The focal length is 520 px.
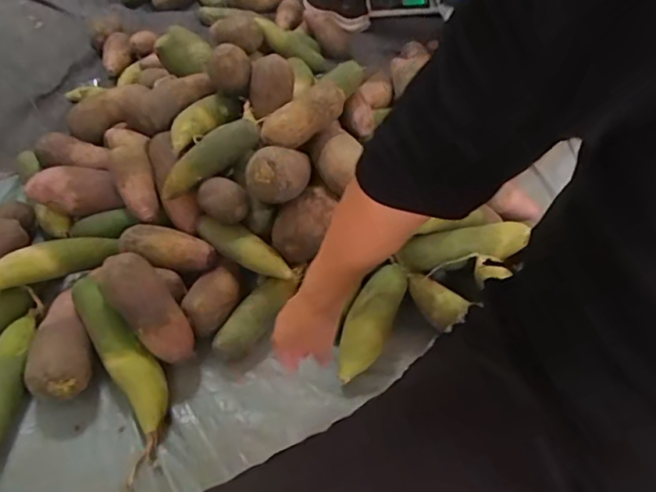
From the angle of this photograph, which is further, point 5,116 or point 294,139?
point 5,116

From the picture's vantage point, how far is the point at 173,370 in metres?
0.70

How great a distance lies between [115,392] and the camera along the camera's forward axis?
26.86 inches

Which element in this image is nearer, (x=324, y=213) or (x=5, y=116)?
(x=324, y=213)

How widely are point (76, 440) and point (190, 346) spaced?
0.18 metres

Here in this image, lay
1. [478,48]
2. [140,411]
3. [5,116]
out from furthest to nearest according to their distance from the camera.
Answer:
1. [5,116]
2. [140,411]
3. [478,48]

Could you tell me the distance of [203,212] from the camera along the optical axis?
2.678 feet

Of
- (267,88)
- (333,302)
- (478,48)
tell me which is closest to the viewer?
(478,48)

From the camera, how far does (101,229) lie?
821 millimetres

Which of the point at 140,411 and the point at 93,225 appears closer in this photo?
the point at 140,411

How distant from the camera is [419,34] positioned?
5.061 feet

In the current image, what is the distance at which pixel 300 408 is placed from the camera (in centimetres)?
68.0

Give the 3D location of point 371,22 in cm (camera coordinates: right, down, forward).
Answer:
(12.3, -64.0, 147.8)

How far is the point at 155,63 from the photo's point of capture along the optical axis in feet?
3.72

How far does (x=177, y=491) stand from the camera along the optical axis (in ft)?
1.98

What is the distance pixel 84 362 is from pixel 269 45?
0.87 metres

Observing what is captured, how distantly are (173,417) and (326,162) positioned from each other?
410mm

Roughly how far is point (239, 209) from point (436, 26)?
110.6 cm

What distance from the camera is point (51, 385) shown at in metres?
0.62

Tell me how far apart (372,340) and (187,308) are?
25.9 centimetres

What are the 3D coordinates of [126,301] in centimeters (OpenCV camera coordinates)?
(-25.7, 7.0, 64.8)

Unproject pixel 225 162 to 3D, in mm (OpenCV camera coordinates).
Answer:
(-159, -128, 791)

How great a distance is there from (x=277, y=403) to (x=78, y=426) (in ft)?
0.83
